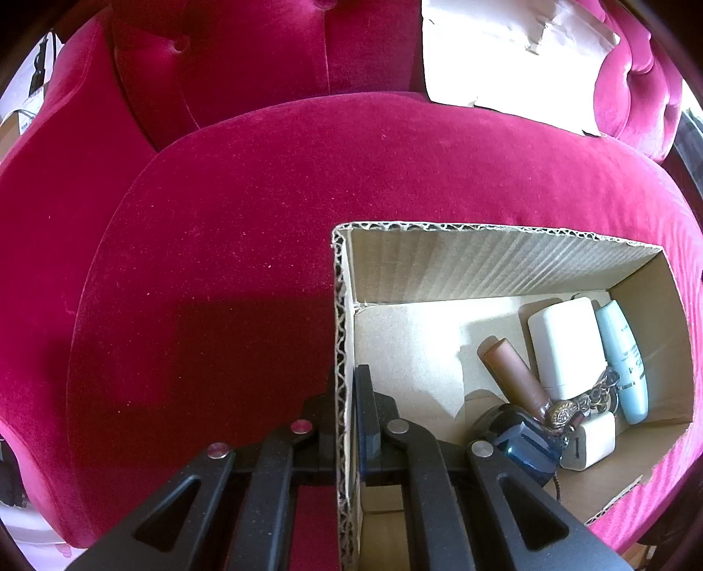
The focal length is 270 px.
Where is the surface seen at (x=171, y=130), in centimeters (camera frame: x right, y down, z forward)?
(-25.0, -24.4, 26.4)

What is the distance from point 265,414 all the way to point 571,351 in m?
0.161

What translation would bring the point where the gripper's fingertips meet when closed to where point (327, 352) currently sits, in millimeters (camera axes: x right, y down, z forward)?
(-10, -9, 6)

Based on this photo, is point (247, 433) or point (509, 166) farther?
point (509, 166)

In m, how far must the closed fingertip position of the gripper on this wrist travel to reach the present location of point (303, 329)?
0.033

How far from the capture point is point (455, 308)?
0.449 ft

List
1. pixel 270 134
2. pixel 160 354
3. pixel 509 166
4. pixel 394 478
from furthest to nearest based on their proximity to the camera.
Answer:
pixel 270 134 > pixel 509 166 > pixel 160 354 > pixel 394 478

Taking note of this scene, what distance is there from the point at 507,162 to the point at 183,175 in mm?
302

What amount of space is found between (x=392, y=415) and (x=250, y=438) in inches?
3.24

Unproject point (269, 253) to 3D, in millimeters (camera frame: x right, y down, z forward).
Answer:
(-49, -31, 162)

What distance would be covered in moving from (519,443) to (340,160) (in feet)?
0.703

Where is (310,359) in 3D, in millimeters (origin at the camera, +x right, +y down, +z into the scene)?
(-19, 29, 135)

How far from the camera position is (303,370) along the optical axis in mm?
134

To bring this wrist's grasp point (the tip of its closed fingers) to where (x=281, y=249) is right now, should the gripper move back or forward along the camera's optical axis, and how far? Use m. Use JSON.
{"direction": "forward", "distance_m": 0.032}

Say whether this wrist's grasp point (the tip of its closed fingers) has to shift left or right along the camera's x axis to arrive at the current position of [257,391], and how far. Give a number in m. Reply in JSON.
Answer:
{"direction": "left", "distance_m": 0.047}

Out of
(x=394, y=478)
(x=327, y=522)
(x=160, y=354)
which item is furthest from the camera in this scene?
(x=160, y=354)

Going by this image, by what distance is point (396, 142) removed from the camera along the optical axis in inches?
7.73

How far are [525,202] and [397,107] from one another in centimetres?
15.8

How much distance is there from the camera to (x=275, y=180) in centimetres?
18.9

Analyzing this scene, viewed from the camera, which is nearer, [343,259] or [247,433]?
[343,259]

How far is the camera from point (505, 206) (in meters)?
0.165

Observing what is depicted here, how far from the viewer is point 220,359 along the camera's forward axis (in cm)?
13.9

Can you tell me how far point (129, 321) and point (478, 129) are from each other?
1.133ft

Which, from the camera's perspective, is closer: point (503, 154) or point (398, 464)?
point (398, 464)

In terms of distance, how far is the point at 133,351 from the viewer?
0.144m

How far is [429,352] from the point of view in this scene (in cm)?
13.1

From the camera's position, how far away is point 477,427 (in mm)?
104
